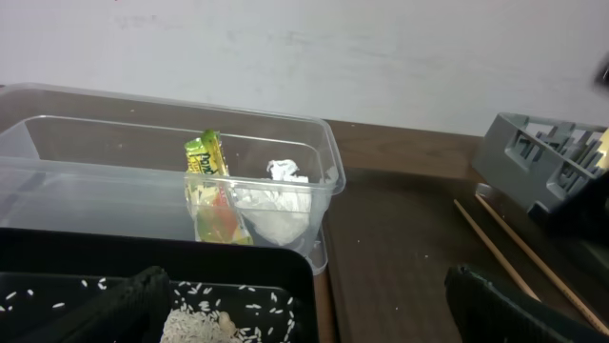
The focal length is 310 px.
Measured along the approach axis, the fingertips are short of the black tray seen at column 49, row 260 by 0.118 m.
From the hand's current position, the black tray seen at column 49, row 260 is to the left.
